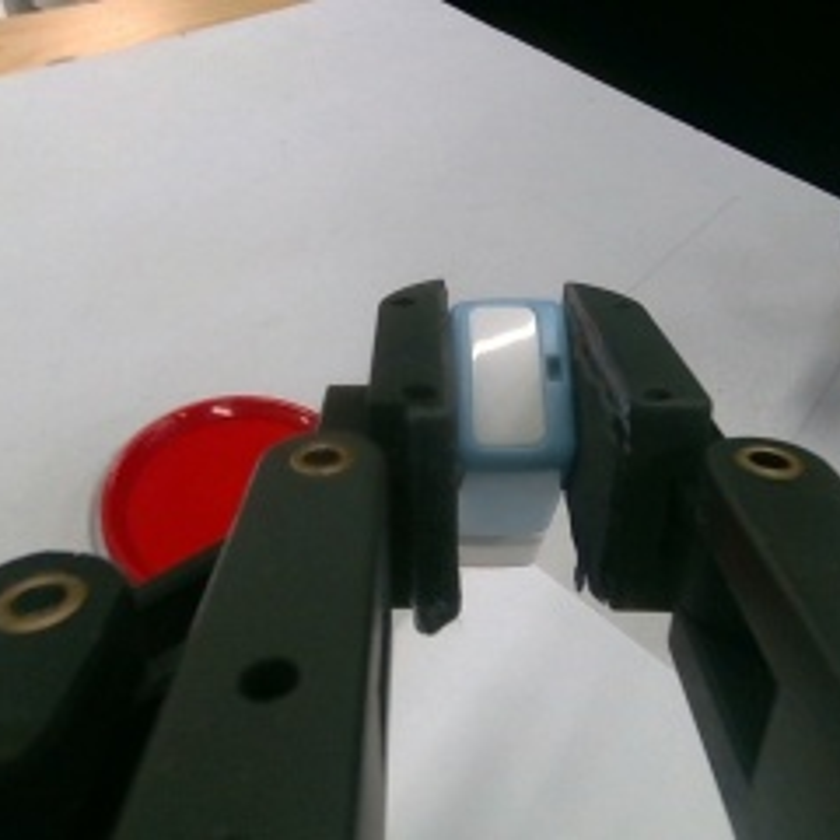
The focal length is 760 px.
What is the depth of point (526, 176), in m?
0.400
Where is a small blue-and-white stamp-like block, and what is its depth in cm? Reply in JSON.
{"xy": [516, 404], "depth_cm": 10.3}
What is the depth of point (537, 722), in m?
0.198
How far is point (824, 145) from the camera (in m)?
0.609
